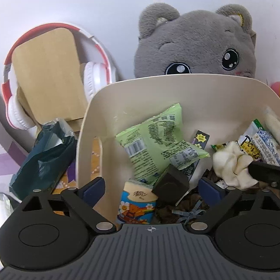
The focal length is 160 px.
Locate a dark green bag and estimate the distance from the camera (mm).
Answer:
(43, 157), 225 mm

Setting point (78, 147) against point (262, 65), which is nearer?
point (78, 147)

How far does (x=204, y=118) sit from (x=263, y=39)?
265 millimetres

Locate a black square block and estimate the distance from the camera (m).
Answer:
(171, 186), 0.168 m

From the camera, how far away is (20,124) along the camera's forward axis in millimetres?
262

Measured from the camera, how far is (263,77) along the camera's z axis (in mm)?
333

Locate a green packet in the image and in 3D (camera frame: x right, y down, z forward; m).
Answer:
(159, 140), at (0.026, 0.000, 0.215)

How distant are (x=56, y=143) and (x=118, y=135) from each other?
10.8 centimetres

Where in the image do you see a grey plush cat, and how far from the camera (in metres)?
(196, 45), 0.204 metres

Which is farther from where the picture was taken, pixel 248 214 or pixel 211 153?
pixel 211 153

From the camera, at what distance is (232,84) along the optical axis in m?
0.22

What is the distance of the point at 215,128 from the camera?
29.0cm

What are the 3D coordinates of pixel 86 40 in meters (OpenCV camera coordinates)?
(-0.096, -0.171, 0.229)

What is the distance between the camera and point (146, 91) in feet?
0.75

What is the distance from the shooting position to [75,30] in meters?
0.20

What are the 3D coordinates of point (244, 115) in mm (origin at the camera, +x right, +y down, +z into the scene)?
(200, -50, 262)

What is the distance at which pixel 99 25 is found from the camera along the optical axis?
21.8 centimetres

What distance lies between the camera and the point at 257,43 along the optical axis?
24.7cm

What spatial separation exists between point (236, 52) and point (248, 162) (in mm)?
195

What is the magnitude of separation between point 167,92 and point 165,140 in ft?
0.24

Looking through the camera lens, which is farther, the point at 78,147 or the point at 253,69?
the point at 253,69

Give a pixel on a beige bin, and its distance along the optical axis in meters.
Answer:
(196,90), 0.233 meters
